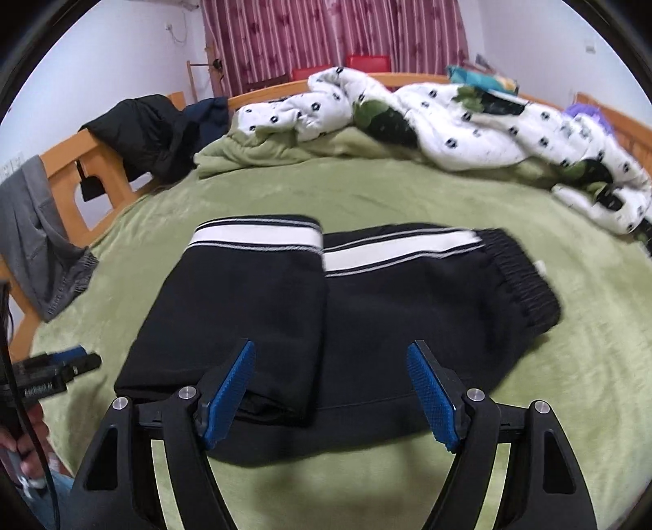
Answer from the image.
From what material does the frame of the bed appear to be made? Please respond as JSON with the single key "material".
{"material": "wood"}
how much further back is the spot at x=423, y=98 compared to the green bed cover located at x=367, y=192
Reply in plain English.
0.078 m, approximately.
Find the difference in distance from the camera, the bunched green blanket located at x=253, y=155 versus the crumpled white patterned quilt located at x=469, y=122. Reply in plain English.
That's about 0.196 m.
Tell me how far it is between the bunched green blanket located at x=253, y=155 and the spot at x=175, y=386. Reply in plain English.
I'd say 0.699 m.
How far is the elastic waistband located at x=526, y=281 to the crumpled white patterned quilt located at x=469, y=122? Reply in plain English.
0.506 m
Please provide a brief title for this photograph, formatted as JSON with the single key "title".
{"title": "Folding Laundry in a Bedroom"}
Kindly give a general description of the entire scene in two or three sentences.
A dark garment with white stripes lies partly folded on a green-covered bed, with two black gripper jaws bearing blue pads in the foreground. A white patterned quilt is bunched towards the far side, and other clothing hangs over the wooden bed frame on the left. Patterned curtains and pale walls are visible in the background.
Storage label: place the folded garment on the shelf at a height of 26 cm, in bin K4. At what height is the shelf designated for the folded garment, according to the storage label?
The designated shelf is at a height of 26 cm.
